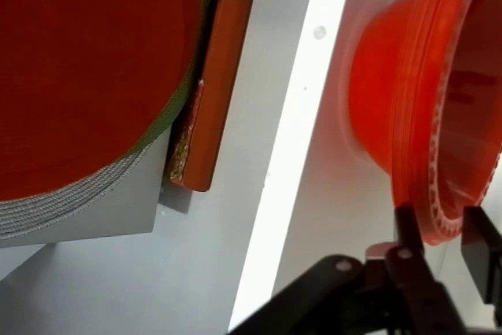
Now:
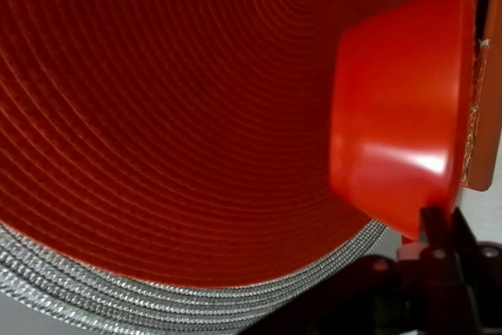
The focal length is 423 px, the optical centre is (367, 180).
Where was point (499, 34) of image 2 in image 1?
[217, 75]
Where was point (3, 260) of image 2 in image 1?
out of view
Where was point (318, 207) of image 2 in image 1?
[10, 158]
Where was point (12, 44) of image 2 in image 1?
out of view
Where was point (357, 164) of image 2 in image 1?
out of view
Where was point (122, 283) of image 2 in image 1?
out of view
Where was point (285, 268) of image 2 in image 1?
out of view
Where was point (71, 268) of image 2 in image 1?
out of view
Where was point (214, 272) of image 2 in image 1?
out of view
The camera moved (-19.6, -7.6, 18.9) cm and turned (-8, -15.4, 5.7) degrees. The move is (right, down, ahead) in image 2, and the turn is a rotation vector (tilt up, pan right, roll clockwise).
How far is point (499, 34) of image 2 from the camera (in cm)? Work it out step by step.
Same point in image 1: (217, 75)
Lens distortion: small
With the camera's turn undone = (217, 75) rotated by (8, 15.4, -5.7) degrees = (321, 28)
Disparity in x = 321 - 499 = -178 px
Pixels from centre = 321 - 367 = -46 px
Depth = (focal length * move right - pixels from centre * move ahead) / disparity = (423 * (-19.6) - (-46) * 18.9) / (-178) = (-8290.8 - (-869.4)) / (-178) = -7421.4 / (-178) = 41.7 cm
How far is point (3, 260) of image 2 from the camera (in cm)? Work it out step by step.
Same point in image 1: out of view, so can't triangulate
Depth: about 17.9 cm
